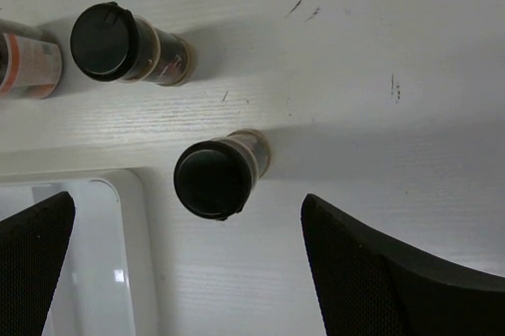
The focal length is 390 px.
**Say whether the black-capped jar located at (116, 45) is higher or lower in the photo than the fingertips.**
The black-capped jar located at (116, 45) is higher in the photo.

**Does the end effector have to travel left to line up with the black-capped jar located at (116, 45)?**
Yep.

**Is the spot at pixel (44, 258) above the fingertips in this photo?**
Nope.

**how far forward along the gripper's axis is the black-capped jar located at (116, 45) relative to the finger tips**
Something like 0.092 m.

